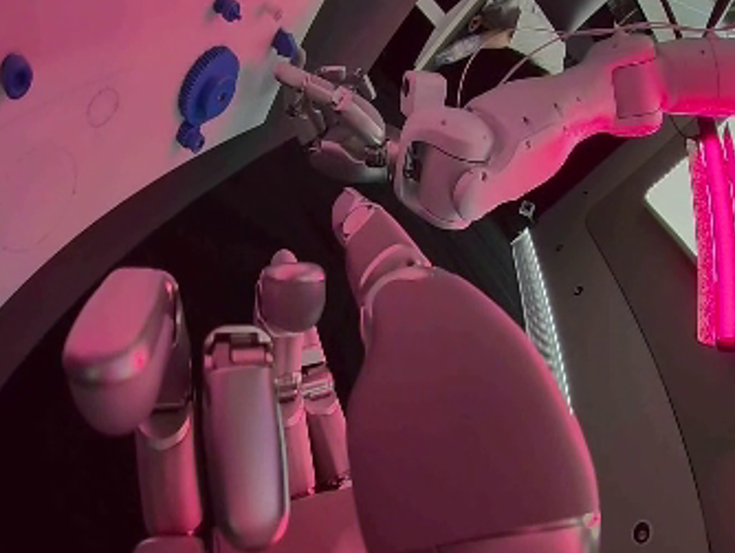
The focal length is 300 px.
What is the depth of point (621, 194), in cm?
188.9
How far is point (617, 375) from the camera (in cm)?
128.9
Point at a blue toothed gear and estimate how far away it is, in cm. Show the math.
Position in the image: (207, 89)
Edge pixels: (190, 125), (227, 50)
Size in pixels = √((227 − 190)² + (125 − 50)²) = 84 px
Actual size ≈ 5.8 cm
Distance from the camera = focal length × actual size / size in pixels = 300 × 5.8 / 84 = 20.7 cm
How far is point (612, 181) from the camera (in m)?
2.06
